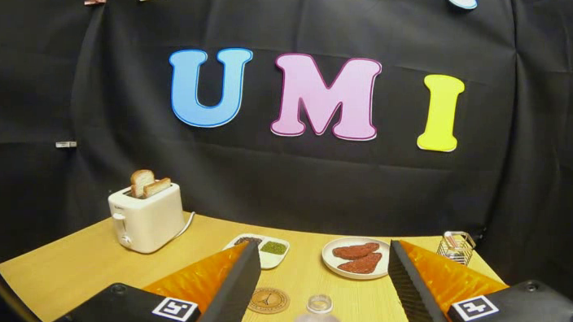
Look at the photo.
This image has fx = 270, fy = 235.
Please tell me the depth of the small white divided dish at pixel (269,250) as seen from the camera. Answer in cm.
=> About 62.7 centimeters.
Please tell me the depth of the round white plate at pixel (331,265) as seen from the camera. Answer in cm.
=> About 54.6 centimeters.
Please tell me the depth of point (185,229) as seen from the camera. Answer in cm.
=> About 75.1 centimeters.
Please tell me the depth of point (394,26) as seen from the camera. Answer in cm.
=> About 73.4 centimeters.
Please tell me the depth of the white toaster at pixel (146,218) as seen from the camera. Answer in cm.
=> About 57.2 centimeters.
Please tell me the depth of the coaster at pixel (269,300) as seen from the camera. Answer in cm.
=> About 44.5 centimeters.
